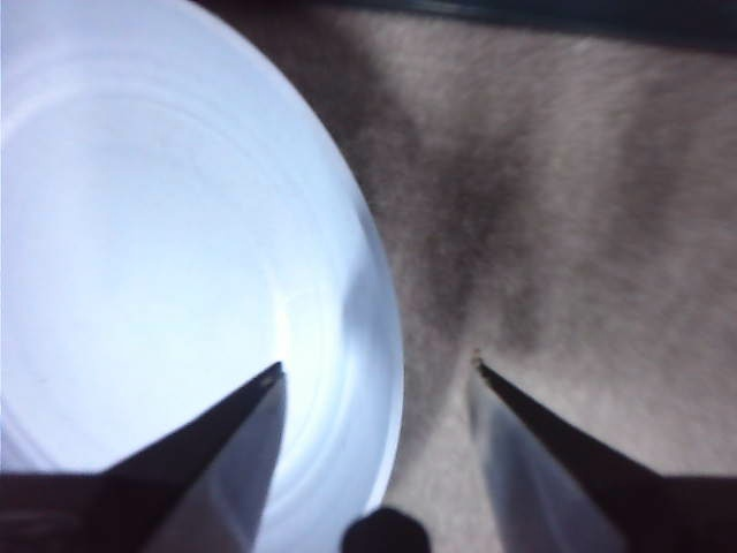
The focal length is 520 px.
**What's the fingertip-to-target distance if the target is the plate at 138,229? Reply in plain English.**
It measures 0.100 metres.

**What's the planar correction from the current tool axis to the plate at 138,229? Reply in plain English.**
It's 0.077 metres to the left and 0.025 metres up.

